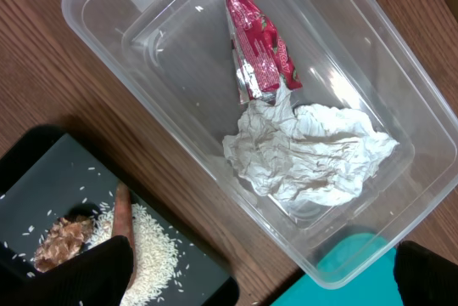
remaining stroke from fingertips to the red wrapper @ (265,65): 21 cm
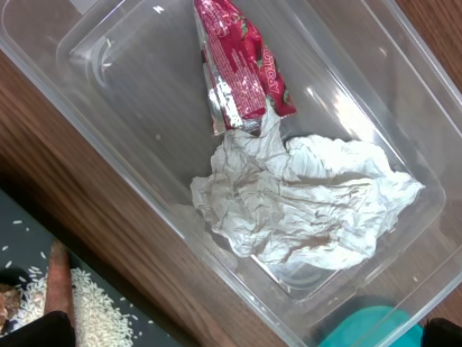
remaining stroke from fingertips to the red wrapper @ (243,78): 21 cm
